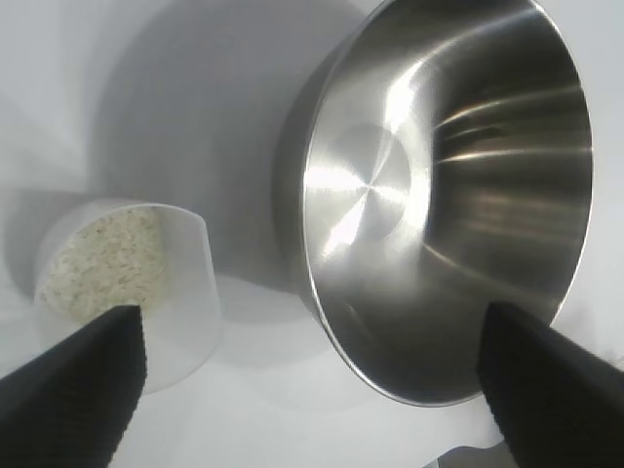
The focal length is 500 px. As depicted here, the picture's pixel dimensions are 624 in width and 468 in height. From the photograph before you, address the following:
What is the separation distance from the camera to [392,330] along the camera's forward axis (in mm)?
321

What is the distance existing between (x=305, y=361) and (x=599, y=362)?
26.2 cm

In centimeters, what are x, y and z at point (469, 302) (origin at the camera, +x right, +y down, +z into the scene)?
(10.1, 5.4, 33.7)

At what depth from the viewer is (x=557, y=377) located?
0.091 meters

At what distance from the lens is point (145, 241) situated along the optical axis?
24.5 cm

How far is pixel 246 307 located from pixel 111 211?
110 mm

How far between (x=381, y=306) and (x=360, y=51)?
0.538 feet

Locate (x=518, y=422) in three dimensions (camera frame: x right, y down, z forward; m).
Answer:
(0.042, 0.042, 0.107)

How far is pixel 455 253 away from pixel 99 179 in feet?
0.773

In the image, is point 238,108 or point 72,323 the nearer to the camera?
point 72,323

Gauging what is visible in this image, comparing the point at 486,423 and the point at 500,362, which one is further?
the point at 486,423

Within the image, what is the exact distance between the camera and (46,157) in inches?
9.38

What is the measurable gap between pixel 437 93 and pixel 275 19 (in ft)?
0.387

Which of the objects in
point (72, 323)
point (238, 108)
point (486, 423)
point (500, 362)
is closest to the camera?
point (500, 362)

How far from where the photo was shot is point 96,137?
24.9 cm

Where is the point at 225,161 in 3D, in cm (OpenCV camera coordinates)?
(-5.3, -3.4, 28.8)

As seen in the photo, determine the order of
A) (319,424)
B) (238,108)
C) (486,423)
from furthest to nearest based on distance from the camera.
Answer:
(486,423) → (319,424) → (238,108)

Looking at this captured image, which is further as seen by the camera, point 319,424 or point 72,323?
point 319,424

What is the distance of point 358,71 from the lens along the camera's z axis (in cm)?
31.8

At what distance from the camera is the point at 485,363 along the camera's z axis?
123mm

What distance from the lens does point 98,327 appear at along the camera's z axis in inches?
4.13

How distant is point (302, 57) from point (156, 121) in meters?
0.098

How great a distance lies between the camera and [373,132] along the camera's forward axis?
1.104 feet
